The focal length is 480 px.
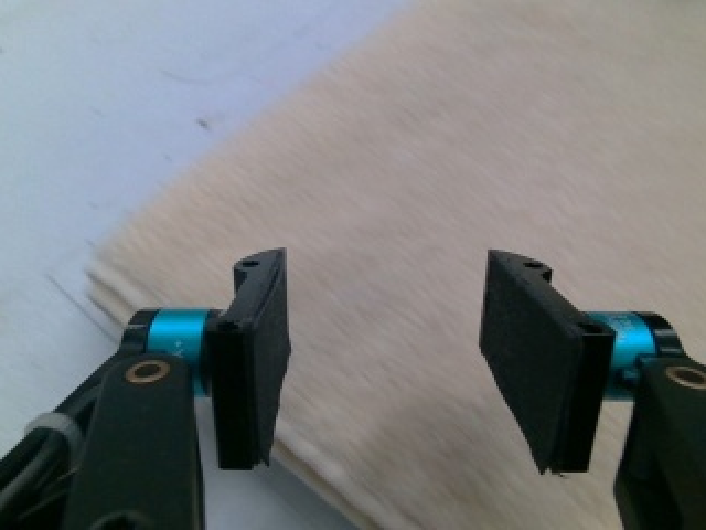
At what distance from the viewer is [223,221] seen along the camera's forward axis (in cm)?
19.0

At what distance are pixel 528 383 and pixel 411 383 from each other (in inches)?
2.84

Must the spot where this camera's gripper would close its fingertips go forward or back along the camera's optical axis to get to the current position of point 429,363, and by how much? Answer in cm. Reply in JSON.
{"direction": "forward", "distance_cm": 4.5}

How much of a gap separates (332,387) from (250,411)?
8.2cm

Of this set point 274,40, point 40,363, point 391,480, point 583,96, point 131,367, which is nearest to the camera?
point 131,367

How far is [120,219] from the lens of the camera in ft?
0.642

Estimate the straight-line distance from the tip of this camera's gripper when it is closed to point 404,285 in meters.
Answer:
0.063

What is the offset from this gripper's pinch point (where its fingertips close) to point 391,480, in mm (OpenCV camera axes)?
(5, 54, 24)

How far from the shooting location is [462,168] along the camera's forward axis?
8.28 inches

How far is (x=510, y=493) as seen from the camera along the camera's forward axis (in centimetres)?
13.6

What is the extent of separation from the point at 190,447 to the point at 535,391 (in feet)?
0.189

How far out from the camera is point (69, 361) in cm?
16.0

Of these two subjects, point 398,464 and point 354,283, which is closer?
point 398,464

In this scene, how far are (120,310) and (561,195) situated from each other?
0.178 meters

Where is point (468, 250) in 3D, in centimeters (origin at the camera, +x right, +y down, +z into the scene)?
(4.4, -0.6, 18.5)

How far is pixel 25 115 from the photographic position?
237 mm

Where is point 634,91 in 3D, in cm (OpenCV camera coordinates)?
(14.0, -8.7, 24.1)

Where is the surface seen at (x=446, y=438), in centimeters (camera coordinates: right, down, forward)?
(2.8, 5.2, 14.5)

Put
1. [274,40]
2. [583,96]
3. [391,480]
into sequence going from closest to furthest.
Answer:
[391,480], [583,96], [274,40]

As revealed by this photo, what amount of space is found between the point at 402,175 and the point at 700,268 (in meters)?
0.118

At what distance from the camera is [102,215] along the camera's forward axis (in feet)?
0.647

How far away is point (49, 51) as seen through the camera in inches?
10.67

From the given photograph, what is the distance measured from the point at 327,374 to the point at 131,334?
87mm

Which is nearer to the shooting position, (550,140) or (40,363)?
(40,363)

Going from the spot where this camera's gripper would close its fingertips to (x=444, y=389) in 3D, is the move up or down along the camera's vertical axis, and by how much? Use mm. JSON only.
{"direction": "down", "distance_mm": 32}

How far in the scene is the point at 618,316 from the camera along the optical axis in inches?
3.23

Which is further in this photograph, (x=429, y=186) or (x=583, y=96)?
(x=583, y=96)
